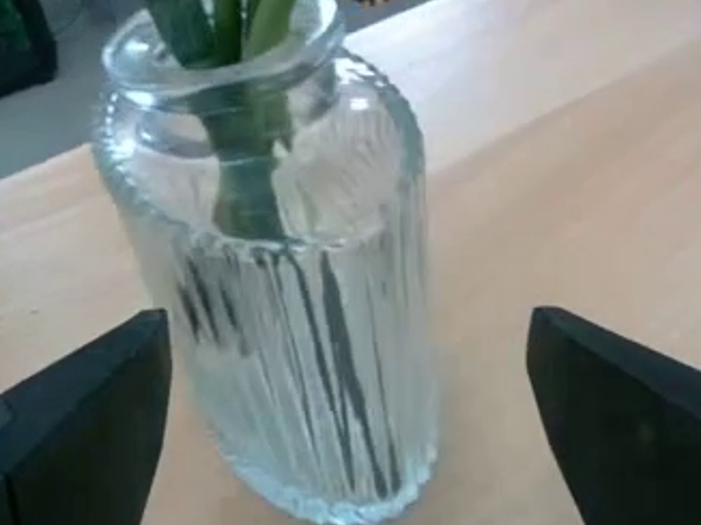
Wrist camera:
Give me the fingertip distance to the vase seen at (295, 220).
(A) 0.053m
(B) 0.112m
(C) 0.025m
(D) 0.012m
(C) 0.025m
